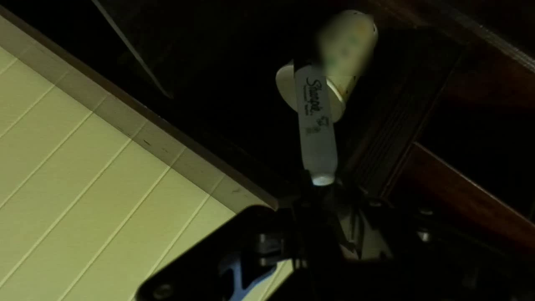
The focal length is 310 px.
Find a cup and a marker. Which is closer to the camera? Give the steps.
Cup: at (340, 90), depth ≈ 30.3 cm
Marker: at (318, 125), depth ≈ 17.2 cm
Depths: 17.2 < 30.3
Answer: marker
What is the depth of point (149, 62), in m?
0.220
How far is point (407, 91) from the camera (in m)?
0.302
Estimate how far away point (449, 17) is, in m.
0.299
